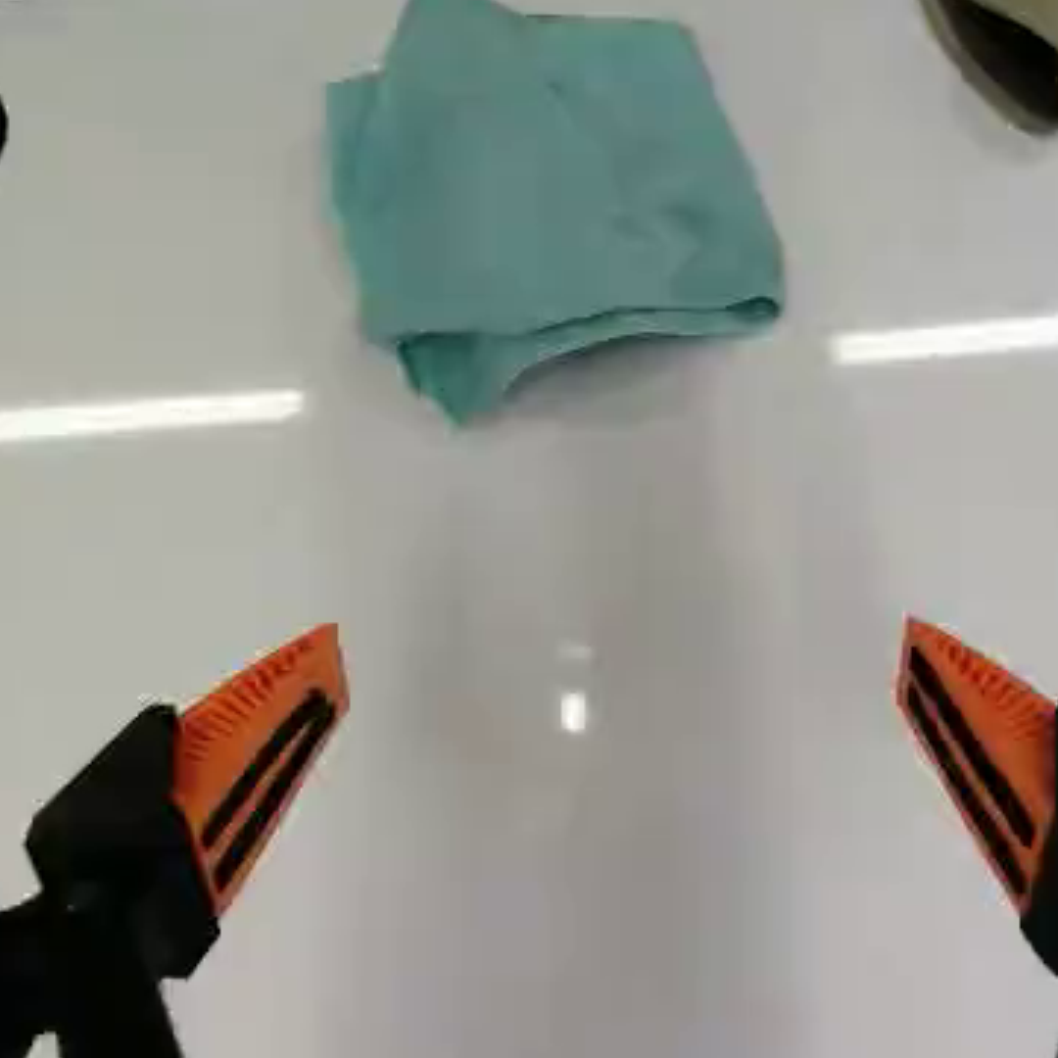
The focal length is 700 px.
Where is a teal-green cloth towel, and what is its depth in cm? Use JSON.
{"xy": [542, 180], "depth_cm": 31.3}
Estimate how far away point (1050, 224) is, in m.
0.353
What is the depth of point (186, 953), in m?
0.117
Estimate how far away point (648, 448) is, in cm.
32.6
